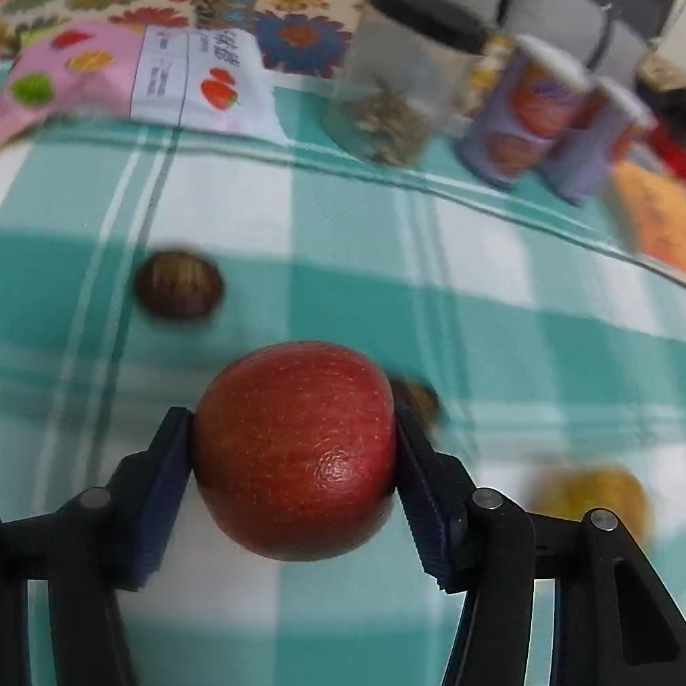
Query: After exchanging the two side halves of this picture, would the left half contain the yellow-green fruit located at (x=591, y=501)?
Result: yes
Query: If the yellow-green fruit located at (x=591, y=501) rolls and bumps the red apple, does the red apple get pushed right or left as the camera sees it?
Result: left
Query: Looking through the camera, which side of the red apple does the small dark brown fruit located at (x=178, y=283) not sit on, left or right?
Result: right
Query: If a fog effect that thickens with distance were added to this image, which of the red apple or the yellow-green fruit located at (x=591, y=501) would look more washed out?
Result: the yellow-green fruit
Query: Would `dist(the yellow-green fruit located at (x=591, y=501)) < dist(the red apple)` evaluate to true, with dist measured from the camera?
Result: no
Query: Using clock directions with 12 straight ahead, is the small dark brown fruit located at (x=178, y=283) nearer 9 o'clock or 3 o'clock for someone behind the camera facing the same way?
Result: 9 o'clock
